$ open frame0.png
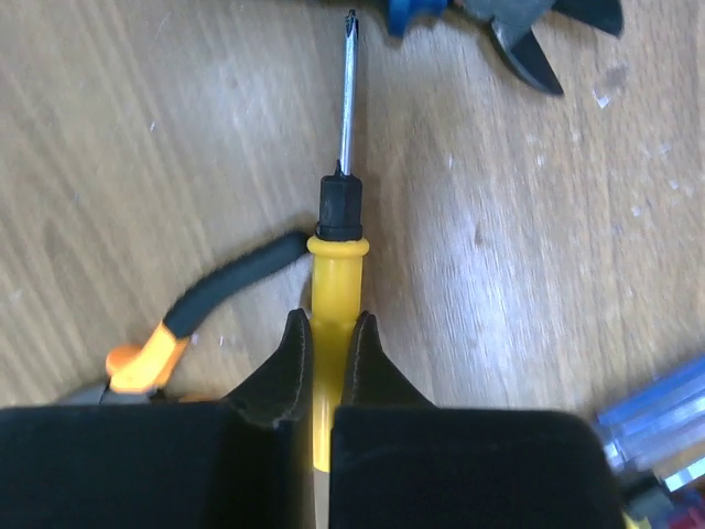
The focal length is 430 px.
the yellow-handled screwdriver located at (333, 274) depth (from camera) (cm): 12.5
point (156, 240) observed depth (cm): 15.4
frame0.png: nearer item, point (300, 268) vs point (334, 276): point (334, 276)
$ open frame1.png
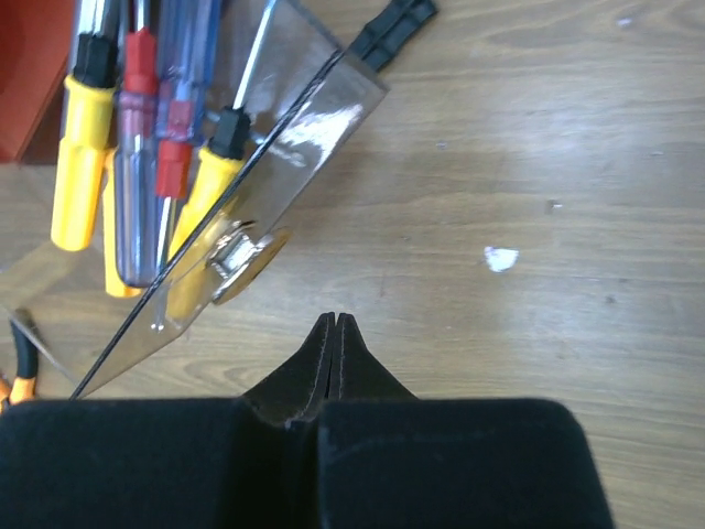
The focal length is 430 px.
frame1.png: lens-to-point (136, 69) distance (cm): 16.8
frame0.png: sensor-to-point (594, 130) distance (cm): 12.9
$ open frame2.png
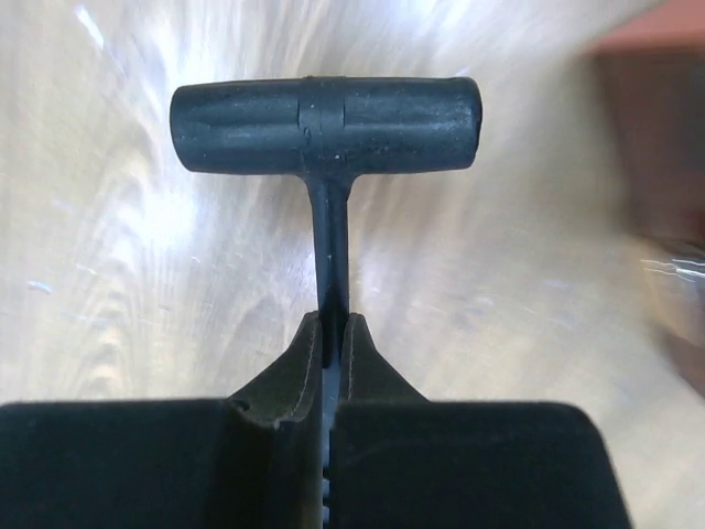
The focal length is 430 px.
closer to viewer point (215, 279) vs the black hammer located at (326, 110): black hammer located at (326, 110)
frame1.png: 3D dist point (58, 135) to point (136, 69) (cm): 9.9
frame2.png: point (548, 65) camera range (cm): 16.1
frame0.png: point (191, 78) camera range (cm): 13.3
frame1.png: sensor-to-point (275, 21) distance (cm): 15.9
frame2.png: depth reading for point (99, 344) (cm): 21.2
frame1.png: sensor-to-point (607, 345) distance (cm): 23.6
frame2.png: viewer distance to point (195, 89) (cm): 10.8
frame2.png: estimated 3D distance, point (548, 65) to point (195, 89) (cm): 12.8
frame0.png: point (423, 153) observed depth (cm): 13.5
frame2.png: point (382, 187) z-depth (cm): 18.0
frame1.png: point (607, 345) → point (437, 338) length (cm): 9.3
